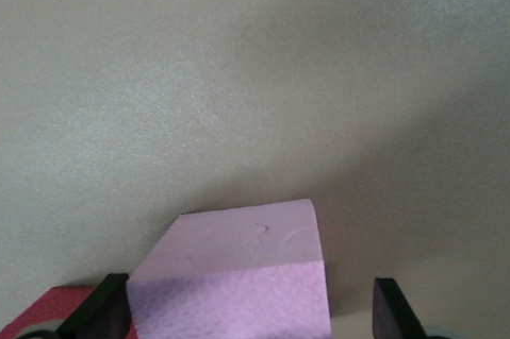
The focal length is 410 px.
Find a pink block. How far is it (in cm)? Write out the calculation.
Pixel: (228, 294)
Endpoints: (134, 318), (326, 295)
Span in the image = sqrt((326 - 134)^2 + (318 - 295)^2) = 193 px
Real span ≈ 5.9 cm
Distance from the camera = focal length * real span / span in the image = 410 * 5.9 / 193 = 12.5 cm
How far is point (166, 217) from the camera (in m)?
0.186
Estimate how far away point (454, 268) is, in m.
0.185
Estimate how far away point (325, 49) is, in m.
0.171
